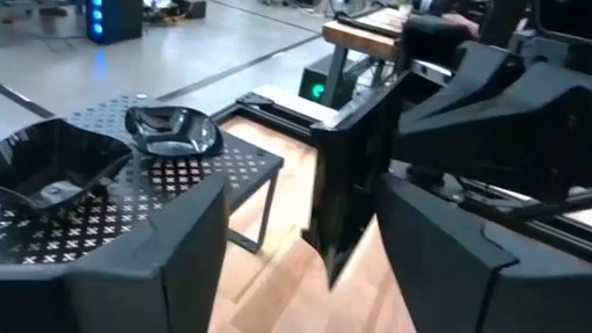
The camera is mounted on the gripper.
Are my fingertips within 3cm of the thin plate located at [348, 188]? yes
